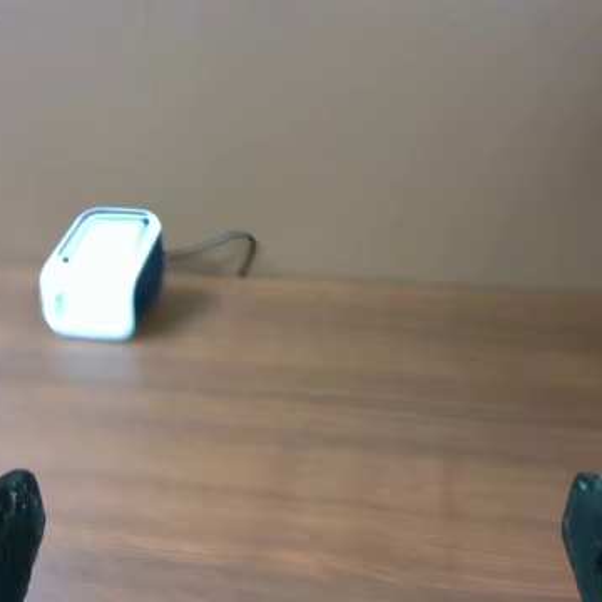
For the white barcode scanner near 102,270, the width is 4.4 in.
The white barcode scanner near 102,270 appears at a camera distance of 19.8 in.
